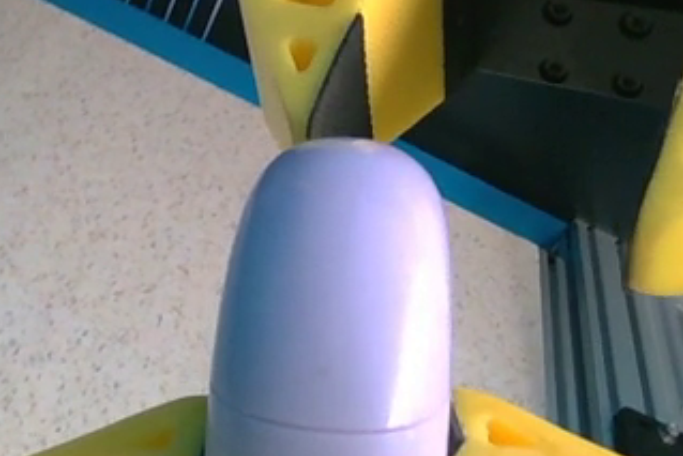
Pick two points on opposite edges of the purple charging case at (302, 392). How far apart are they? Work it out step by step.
Actual span: about 1.9 cm
Endpoints: (210, 391), (449, 396)
Apparent span = sqrt((449 - 210)^2 + (396 - 391)^2) = 239 px
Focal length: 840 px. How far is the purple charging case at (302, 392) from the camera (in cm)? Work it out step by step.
Depth = focal length * actual span / apparent span = 840 * 1.9 / 239 = 6.7 cm
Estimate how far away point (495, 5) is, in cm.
18.1
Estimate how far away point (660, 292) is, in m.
0.107
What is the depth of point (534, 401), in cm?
54.0
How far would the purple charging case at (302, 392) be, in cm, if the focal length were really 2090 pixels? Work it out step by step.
Depth = focal length * actual span / apparent span = 2090 * 1.9 / 239 = 16.6 cm
